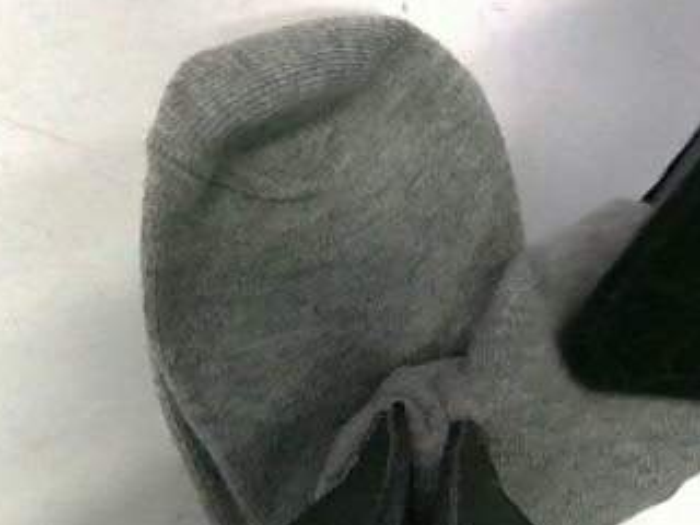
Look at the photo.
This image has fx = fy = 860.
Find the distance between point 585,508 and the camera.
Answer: approx. 0.149 metres
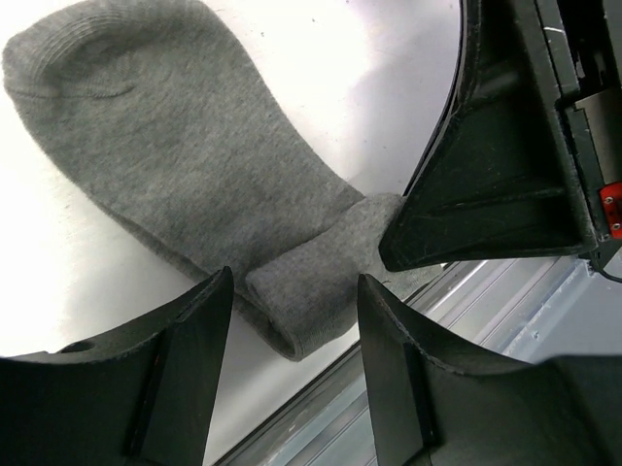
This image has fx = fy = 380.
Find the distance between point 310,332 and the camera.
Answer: approx. 0.153 metres
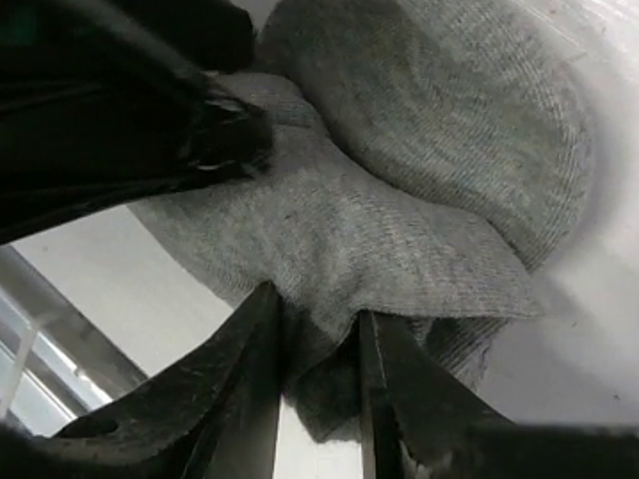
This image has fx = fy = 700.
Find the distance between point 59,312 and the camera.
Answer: approx. 0.233 metres
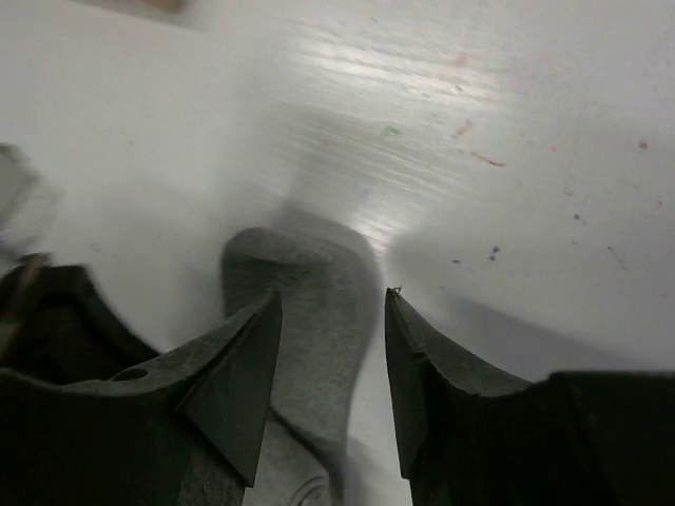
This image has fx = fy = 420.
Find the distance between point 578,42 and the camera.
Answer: approx. 0.146 metres
